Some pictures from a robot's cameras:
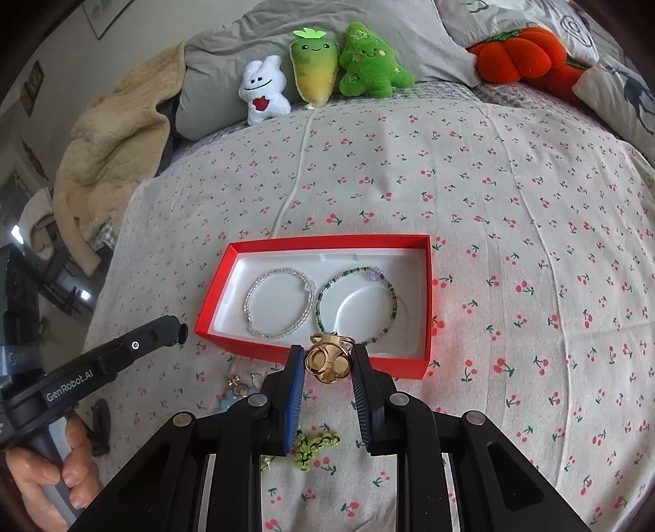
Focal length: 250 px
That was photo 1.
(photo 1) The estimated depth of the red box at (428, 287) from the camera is 155 millimetres.
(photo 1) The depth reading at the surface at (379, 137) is 293 millimetres.
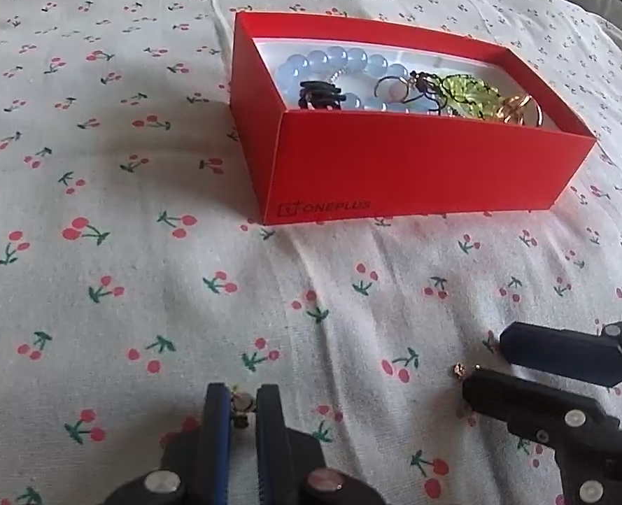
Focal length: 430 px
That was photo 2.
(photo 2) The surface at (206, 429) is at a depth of 91 millimetres.
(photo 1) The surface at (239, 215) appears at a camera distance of 319 millimetres.
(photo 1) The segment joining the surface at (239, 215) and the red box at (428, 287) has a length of 266 millimetres.
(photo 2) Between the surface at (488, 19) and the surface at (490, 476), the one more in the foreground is the surface at (490, 476).
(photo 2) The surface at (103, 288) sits 132 millimetres from the camera.
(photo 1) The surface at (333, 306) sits 185 millimetres from the camera.
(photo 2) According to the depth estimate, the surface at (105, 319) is 126 millimetres from the camera.
